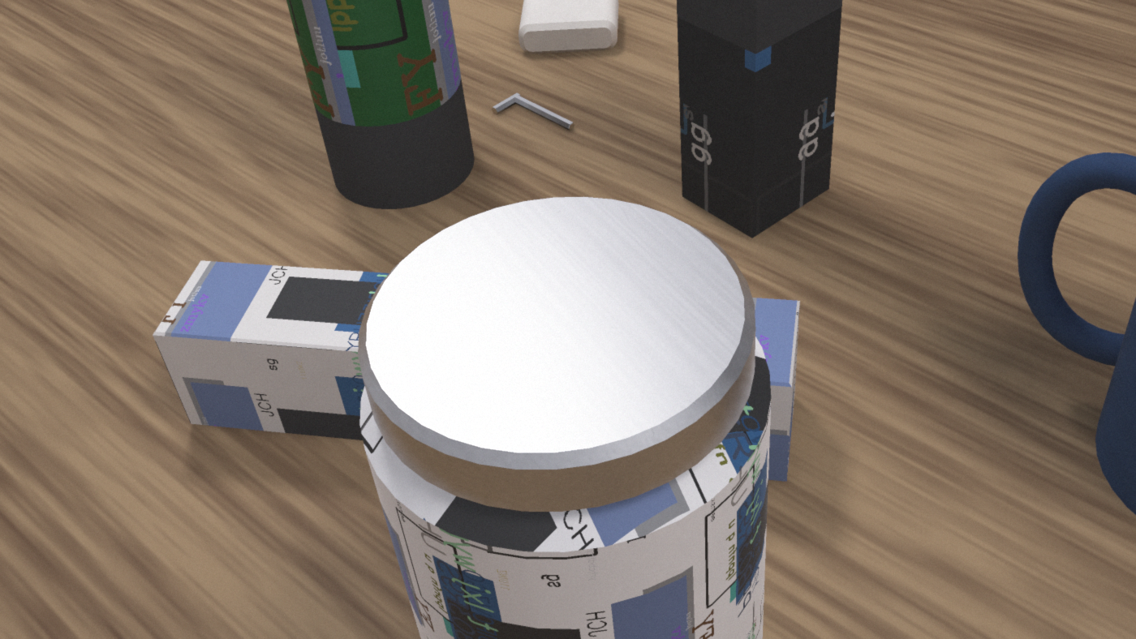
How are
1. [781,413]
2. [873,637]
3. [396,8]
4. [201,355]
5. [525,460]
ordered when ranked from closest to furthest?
[525,460], [873,637], [781,413], [201,355], [396,8]

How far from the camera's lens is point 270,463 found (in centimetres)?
39.8

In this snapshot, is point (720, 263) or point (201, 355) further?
point (201, 355)

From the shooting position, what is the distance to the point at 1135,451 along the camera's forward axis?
1.132ft

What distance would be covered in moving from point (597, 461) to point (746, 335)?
3.9 centimetres

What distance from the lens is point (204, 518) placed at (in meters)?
0.38

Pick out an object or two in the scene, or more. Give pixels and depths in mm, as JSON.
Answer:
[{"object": "hex key", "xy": [532, 109], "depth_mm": 538}]

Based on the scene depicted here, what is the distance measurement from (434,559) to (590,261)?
6.4cm

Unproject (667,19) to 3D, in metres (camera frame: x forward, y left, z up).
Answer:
(0.591, -0.048, 0.145)

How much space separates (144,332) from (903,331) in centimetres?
27.4

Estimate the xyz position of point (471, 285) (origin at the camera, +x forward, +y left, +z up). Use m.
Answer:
(0.236, 0.019, 0.007)

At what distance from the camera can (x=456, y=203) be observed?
0.50 m

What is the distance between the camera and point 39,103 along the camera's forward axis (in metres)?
0.58

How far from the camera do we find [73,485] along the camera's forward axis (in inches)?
15.70

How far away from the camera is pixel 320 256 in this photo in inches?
18.79

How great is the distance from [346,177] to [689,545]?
31.0 centimetres

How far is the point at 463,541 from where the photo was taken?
0.710ft

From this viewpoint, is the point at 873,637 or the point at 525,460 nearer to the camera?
the point at 525,460
